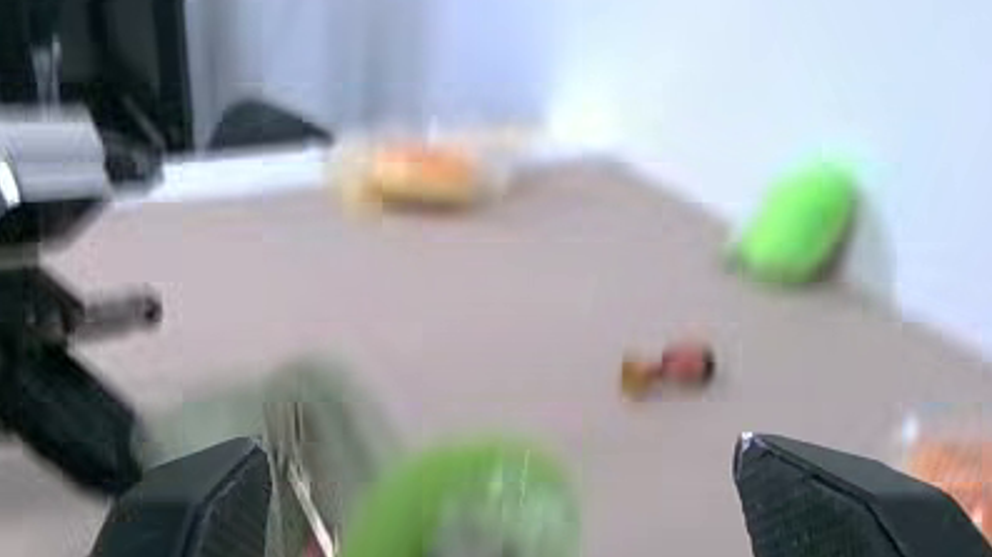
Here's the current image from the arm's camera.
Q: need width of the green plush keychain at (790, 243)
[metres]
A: Maybe 0.07 m.
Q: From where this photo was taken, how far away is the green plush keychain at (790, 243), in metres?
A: Looks like 0.74 m.
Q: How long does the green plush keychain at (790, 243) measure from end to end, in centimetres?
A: Somewhere around 10 cm.
